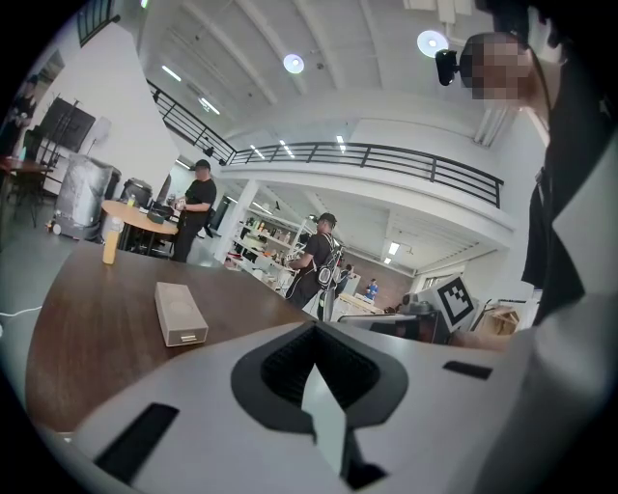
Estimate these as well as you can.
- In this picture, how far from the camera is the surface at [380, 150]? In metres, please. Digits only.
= 2.38
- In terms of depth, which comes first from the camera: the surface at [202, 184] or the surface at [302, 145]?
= surface at [202, 184]
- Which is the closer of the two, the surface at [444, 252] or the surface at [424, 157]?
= surface at [424, 157]
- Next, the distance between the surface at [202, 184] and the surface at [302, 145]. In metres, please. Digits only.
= 2.60
